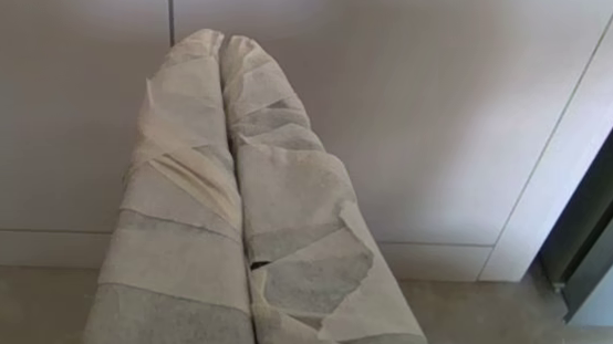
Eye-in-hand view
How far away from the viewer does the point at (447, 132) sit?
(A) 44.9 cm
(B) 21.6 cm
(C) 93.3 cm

(C) 93.3 cm

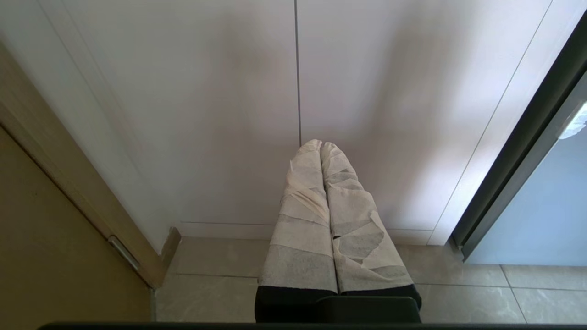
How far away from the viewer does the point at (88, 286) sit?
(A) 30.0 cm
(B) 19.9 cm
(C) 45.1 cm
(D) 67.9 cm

(D) 67.9 cm

